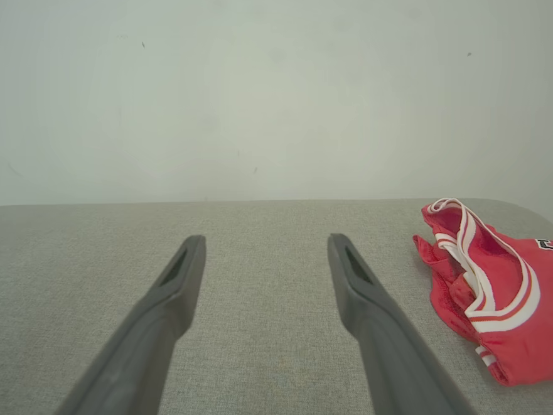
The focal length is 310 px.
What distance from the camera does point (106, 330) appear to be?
0.264 meters

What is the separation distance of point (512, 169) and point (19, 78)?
3.131 ft

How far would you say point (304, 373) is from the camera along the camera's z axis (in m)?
0.224

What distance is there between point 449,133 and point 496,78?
0.109 metres

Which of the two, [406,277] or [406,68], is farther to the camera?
[406,68]

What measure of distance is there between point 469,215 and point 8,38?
2.610 feet

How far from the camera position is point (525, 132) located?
533 millimetres

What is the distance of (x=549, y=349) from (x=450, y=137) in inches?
17.10

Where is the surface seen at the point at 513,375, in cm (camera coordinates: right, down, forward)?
(15.3, 10.8, 19.1)

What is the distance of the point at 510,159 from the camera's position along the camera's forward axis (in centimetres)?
55.6

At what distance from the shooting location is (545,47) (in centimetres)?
47.4

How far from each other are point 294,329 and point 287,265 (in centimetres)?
8.1

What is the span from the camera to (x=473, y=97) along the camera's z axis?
51.8cm

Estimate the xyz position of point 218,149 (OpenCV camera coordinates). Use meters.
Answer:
(-0.113, -0.114, 0.605)

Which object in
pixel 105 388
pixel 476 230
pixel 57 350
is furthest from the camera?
pixel 476 230

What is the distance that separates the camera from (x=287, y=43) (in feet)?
1.682

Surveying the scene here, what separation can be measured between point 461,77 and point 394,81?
109 mm

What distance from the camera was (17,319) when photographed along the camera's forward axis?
0.911 feet

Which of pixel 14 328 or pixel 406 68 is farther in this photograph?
pixel 406 68

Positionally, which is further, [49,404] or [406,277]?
[406,277]

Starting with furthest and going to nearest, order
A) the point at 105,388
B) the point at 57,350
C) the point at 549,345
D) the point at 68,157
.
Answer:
the point at 68,157 > the point at 57,350 > the point at 549,345 > the point at 105,388

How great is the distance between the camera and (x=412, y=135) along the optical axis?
1.826ft

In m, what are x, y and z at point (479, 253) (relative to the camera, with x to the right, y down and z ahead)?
(0.188, 0.043, 0.283)
